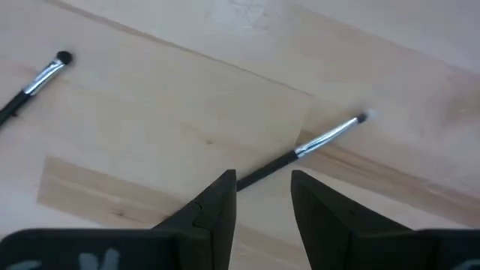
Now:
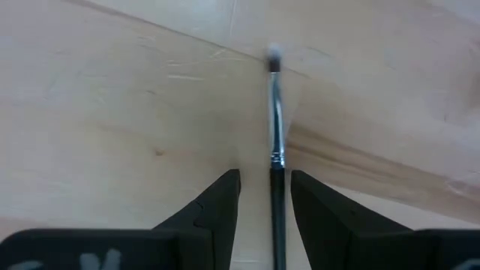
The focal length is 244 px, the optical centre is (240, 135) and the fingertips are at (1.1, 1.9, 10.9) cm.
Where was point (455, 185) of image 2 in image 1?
[432, 187]
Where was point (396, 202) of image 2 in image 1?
[381, 195]
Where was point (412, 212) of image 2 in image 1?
[395, 205]
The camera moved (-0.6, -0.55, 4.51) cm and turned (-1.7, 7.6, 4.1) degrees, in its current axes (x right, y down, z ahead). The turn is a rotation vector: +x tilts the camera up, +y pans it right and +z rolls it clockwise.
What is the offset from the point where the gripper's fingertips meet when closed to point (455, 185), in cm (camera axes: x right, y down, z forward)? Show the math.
In image 1: (432, 187)
Lens distortion: small
Corrected for the turn = (432, 187) rotated by (1.7, -7.6, -4.1) degrees = (386, 164)
Shift in x = 386 - 455 = -69 px
Pixels from centre = 386 - 240 = 146 px
Depth = (focal length * move right - pixels from centre * move ahead) / shift = (244 * (-0.6) - 146 * 4.51) / (-69) = (-146.4 - 658.46) / (-69) = -804.86 / (-69) = 11.7 cm
Right of the camera = (x - centre x) * depth / focal length = (455 - 240) * 11.7 / 244 = 10.3 cm
Down from the camera = (y - centre y) * depth / focal length = (185 - 135) * 11.7 / 244 = 2.4 cm
Offset = (right, down, depth) - fingertips = (10.3, 2.4, 11.7) - (1.1, 1.9, 10.9) = (9.2, 0.5, 0.8) cm
Between the fingers? no
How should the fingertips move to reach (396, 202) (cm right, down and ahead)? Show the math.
In image 1: (381, 195)
Lens distortion: small
Corrected for the turn = (381, 195) rotated by (1.7, -7.6, -4.1) degrees = (343, 175)
Shift in x = 343 - 396 = -53 px
Pixels from centre = 343 - 240 = 103 px
Depth = (focal length * move right - pixels from centre * move ahead) / shift = (244 * (-0.6) - 103 * 4.51) / (-53) = (-146.4 - 464.53) / (-53) = -610.93 / (-53) = 11.5 cm
Right of the camera = (x - centre x) * depth / focal length = (396 - 240) * 11.5 / 244 = 7.4 cm
Down from the camera = (y - centre y) * depth / focal length = (202 - 135) * 11.5 / 244 = 3.2 cm
Offset = (right, down, depth) - fingertips = (7.4, 3.2, 11.5) - (1.1, 1.9, 10.9) = (6.3, 1.3, 0.6) cm
Between the fingers? no
